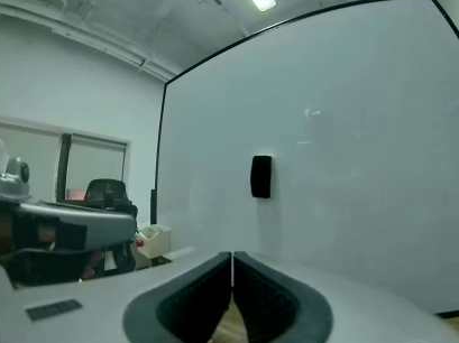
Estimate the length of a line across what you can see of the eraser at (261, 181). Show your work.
Actual span ≈ 11.4 cm
Edges: (261, 155), (261, 198)
Apparent span = 198 - 155 = 43 px
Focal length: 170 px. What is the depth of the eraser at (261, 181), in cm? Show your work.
Depth = focal length · actual span / apparent span = 170 · 11.4 / 43 = 45.1 cm
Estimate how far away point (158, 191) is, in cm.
74.8
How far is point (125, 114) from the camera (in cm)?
208.4
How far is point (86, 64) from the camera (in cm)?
163.2
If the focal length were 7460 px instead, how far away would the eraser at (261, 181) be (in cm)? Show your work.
Depth = focal length · actual span / apparent span = 7460 · 11.4 / 43 = 1977.8 cm
